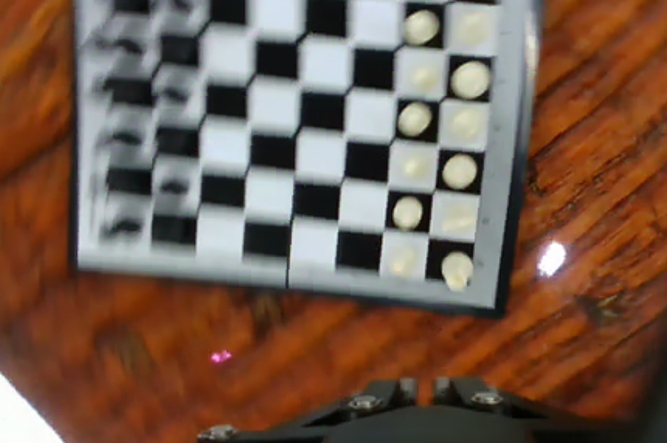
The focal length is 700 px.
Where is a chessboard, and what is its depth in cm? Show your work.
Pixel: (284, 155)
Edge pixels: (76, 118), (529, 118)
Span in the image = 529 - 76 = 453 px
Real span ≈ 21.9 cm
Distance = focal length × real span / span in the image = 700 × 21.9 / 453 = 33.8 cm
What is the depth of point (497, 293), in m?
0.350
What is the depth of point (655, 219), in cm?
35.5
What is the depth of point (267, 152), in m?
0.341
